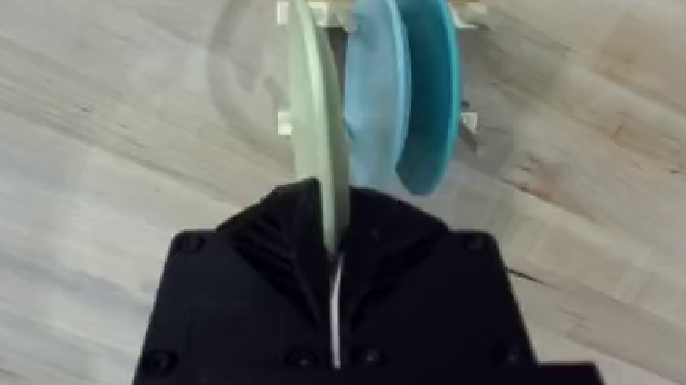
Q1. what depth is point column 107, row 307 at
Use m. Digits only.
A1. 0.418

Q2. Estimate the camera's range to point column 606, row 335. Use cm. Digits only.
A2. 45.1

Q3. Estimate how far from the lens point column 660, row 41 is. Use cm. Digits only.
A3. 36.7

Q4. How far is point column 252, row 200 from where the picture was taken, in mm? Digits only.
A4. 393

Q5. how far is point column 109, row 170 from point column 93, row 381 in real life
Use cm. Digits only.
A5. 17.4

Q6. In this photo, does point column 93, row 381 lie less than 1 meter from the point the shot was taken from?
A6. yes

